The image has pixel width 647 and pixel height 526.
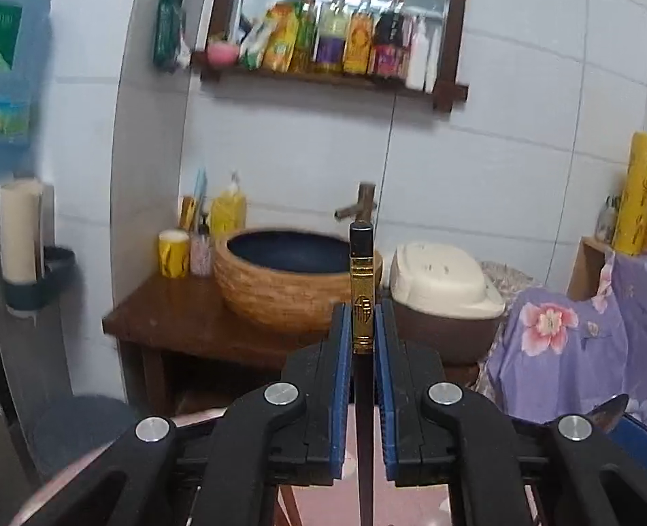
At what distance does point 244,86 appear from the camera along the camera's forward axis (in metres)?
1.083

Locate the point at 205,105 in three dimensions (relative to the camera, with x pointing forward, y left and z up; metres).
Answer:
(1.100, 0.345, 0.439)

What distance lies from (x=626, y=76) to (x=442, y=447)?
1.491 metres

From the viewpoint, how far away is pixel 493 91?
106.1 centimetres

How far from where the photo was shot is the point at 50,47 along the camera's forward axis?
0.680 m

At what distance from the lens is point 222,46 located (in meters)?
0.963

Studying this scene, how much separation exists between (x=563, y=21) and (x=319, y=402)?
4.529ft

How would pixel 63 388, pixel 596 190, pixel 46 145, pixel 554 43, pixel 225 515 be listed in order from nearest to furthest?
pixel 225 515, pixel 46 145, pixel 63 388, pixel 554 43, pixel 596 190

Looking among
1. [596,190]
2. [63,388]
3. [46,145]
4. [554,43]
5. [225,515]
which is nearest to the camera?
[225,515]

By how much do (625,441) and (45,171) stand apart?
1.019 metres

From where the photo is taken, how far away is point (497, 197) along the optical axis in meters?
1.160

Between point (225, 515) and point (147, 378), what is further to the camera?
point (147, 378)

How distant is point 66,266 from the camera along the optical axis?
73.9 centimetres

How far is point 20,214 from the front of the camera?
579 millimetres

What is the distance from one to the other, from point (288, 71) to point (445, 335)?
0.741m

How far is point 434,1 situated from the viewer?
3.255ft

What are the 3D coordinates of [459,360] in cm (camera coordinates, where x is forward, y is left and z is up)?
(79.3, -26.7, -20.1)

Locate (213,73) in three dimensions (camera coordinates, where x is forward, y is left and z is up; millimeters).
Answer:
(1054, 317, 518)

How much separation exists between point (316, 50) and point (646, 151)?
0.967 meters

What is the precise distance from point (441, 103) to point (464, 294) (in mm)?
580

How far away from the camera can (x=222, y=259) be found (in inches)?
33.69

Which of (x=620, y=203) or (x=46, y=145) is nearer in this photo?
(x=46, y=145)

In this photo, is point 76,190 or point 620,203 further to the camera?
point 620,203
